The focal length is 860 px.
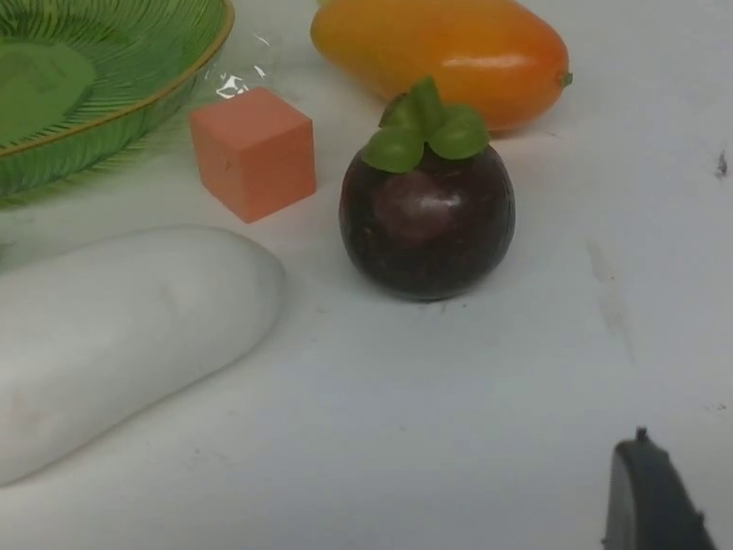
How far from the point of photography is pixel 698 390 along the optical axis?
0.926ft

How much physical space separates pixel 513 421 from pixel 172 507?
108 millimetres

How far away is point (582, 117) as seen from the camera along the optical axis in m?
0.414

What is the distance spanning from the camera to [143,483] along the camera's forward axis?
25.9cm

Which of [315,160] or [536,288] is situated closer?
[536,288]

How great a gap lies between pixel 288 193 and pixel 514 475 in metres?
0.158

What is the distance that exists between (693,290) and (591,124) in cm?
11.9

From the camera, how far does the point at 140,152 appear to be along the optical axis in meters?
0.393

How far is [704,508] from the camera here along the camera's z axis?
248mm

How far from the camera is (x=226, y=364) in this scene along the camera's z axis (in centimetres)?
28.2

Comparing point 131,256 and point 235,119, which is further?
point 235,119

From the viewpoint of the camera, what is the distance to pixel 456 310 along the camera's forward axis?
12.35 inches

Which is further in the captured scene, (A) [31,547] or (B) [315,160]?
(B) [315,160]

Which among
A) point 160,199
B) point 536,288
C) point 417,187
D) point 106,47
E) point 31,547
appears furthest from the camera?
point 106,47

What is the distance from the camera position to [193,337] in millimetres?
261

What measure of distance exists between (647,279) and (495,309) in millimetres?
61

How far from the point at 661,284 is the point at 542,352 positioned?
6.0 cm

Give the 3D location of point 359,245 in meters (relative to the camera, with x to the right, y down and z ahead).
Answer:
(-0.002, -0.010, 0.298)

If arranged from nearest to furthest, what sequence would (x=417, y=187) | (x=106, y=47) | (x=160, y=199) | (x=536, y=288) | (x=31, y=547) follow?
1. (x=31, y=547)
2. (x=417, y=187)
3. (x=536, y=288)
4. (x=160, y=199)
5. (x=106, y=47)

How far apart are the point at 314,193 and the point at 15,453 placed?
17.0 cm

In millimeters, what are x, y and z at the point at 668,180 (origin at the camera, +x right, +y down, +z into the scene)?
(131, -41, 374)

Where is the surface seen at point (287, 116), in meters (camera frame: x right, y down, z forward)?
(-0.031, -0.063, 0.347)

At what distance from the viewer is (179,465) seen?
0.864 feet
